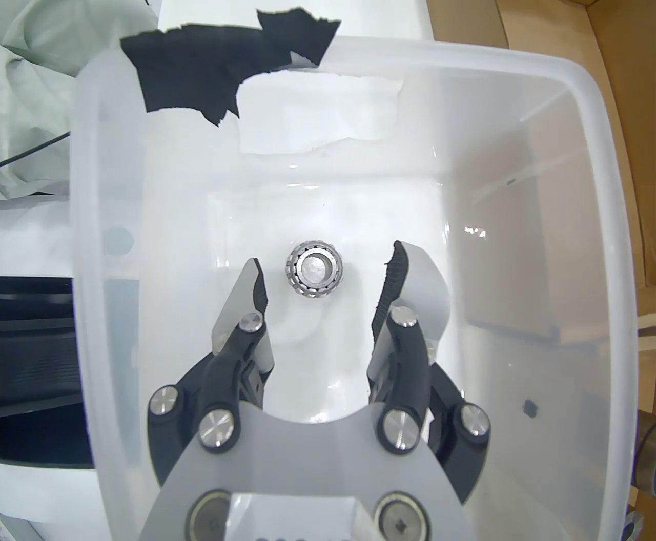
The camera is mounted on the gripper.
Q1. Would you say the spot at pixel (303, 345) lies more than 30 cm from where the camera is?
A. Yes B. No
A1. B

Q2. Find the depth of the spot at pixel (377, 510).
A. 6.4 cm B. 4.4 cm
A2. B

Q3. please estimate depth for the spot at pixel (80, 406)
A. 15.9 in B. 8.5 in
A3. A

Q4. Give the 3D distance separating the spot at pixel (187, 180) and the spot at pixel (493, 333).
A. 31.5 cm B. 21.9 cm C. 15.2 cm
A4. B

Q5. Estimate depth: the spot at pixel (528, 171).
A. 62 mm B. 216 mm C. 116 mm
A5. C

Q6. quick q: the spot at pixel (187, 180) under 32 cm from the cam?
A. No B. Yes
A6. B

